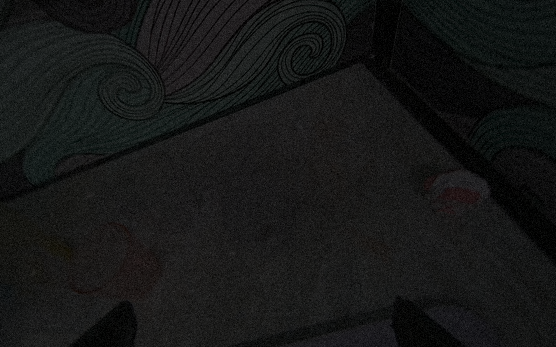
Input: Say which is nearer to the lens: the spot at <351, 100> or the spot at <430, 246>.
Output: the spot at <430, 246>
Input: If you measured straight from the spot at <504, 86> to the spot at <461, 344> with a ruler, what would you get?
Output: 38.3 centimeters
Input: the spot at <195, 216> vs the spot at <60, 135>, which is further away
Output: the spot at <60, 135>
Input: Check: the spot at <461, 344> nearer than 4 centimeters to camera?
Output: no
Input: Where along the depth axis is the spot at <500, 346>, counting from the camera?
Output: 24.6 centimeters
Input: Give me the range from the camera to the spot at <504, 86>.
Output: 34.1 centimeters
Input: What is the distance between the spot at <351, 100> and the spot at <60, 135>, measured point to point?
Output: 53.6 centimeters
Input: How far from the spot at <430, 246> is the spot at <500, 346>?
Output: 9.3 centimeters
